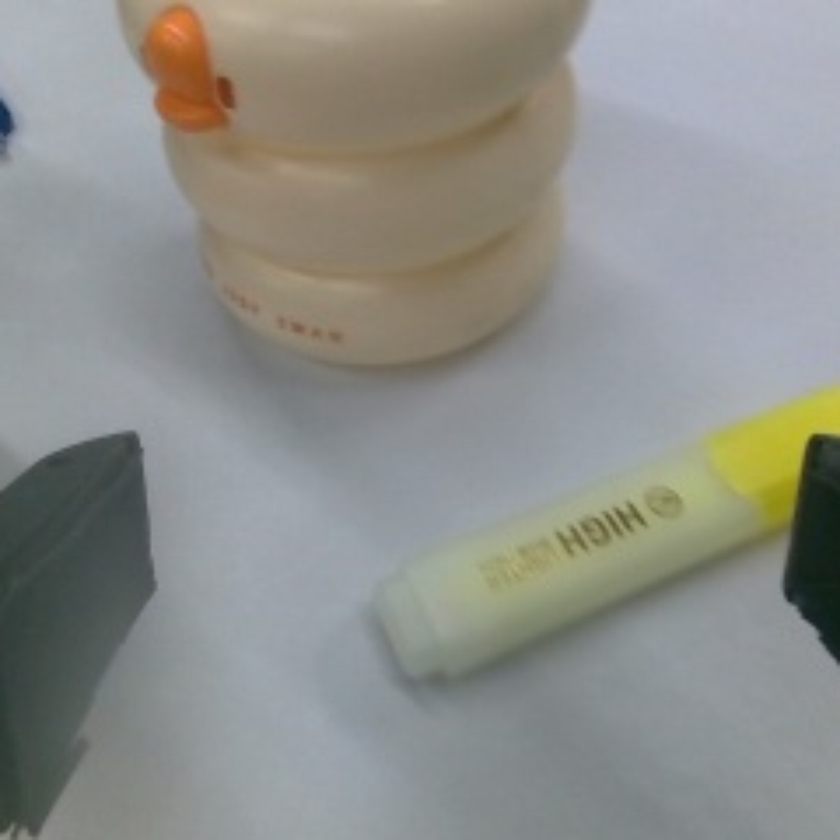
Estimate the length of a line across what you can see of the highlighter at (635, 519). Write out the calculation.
Real span ≈ 2.3 cm
Edges: (617, 480), (663, 582)
Span in pixels = sqrt((663 - 617)^2 + (582 - 480)^2) = 112 px
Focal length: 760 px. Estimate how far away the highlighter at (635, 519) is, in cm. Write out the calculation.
Distance from the camera = focal length * real span / span in pixels = 760 * 2.3 / 112 = 15.6 cm
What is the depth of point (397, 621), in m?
0.153
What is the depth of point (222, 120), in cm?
14.6
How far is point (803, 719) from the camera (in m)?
0.146
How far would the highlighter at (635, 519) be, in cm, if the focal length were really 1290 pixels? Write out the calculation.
Distance from the camera = focal length * real span / span in pixels = 1290 * 2.3 / 112 = 26.5 cm
